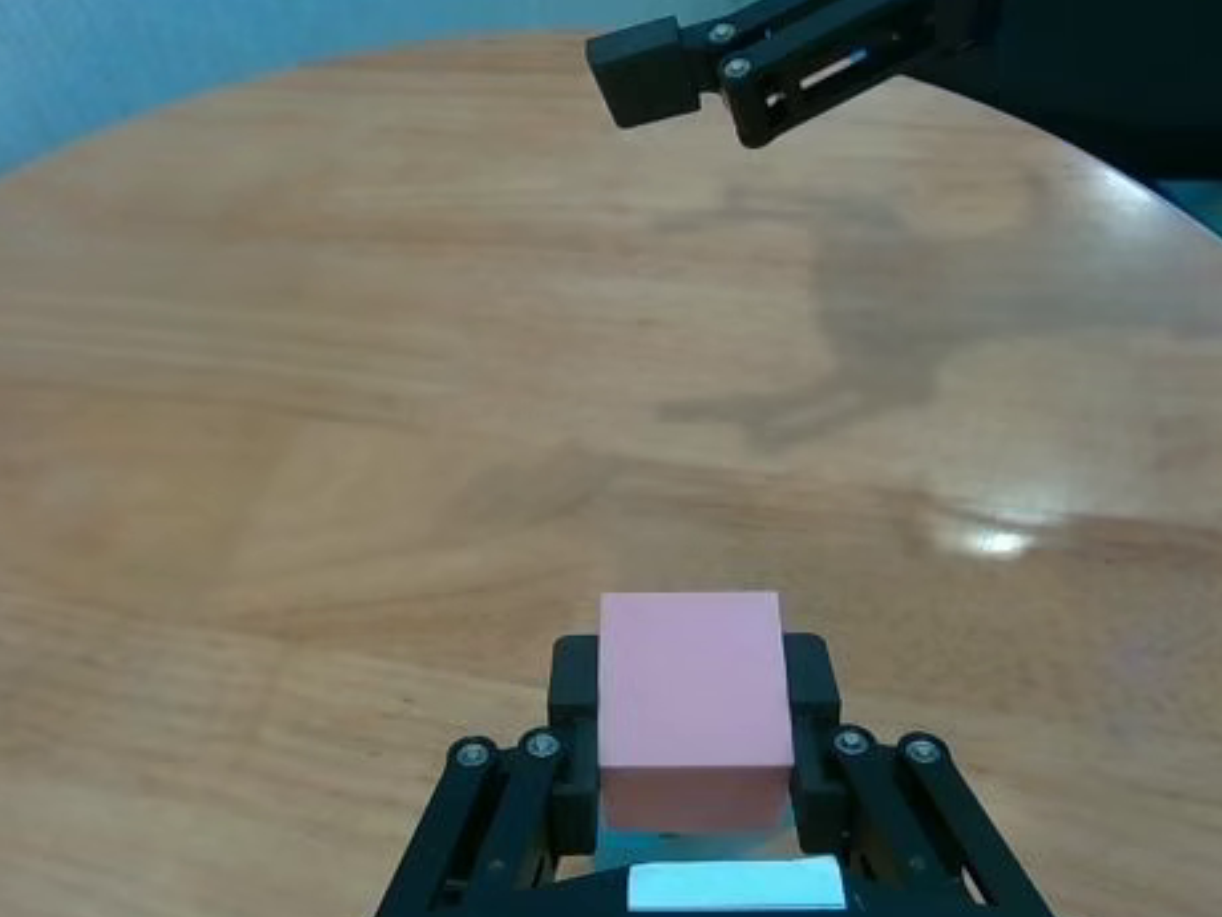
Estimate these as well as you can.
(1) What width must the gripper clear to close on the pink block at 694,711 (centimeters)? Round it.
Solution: ~3 cm
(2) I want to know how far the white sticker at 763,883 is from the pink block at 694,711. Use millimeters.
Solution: ~52 mm
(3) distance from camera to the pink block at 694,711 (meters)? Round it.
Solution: ~0.16 m
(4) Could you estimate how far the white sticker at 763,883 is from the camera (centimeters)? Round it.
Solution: ~11 cm
